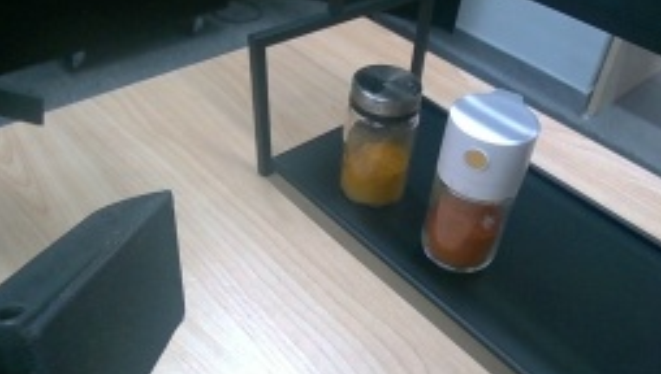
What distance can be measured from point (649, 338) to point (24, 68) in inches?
75.54

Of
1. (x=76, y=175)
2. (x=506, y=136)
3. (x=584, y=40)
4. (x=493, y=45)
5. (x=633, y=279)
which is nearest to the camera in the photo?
(x=506, y=136)

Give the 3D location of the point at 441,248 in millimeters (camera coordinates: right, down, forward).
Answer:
(92, 51, 464)

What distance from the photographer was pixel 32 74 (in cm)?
185.3

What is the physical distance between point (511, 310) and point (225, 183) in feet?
0.954

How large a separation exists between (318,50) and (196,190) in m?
0.318

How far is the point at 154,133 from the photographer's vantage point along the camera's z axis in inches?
24.30

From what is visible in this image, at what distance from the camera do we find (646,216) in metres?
0.539

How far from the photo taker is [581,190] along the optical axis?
1.857 feet

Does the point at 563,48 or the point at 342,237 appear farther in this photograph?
the point at 563,48

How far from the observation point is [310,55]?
0.770m

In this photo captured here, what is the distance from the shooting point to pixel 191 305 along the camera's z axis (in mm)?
451

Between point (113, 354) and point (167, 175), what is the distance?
508 millimetres

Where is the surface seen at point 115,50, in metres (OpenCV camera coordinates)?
(-0.695, -0.447, 1.902)

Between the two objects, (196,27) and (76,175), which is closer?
(76,175)

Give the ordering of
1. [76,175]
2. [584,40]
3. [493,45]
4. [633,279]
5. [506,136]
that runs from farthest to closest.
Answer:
[493,45], [584,40], [76,175], [633,279], [506,136]

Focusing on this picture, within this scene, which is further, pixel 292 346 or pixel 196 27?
pixel 196 27

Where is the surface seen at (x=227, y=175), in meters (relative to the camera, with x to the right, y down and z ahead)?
(-0.100, -0.012, 0.570)

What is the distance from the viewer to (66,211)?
525 millimetres

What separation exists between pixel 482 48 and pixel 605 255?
176.5 cm

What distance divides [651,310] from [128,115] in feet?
1.821

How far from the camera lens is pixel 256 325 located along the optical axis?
17.26 inches

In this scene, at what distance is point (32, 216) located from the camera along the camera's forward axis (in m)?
0.519
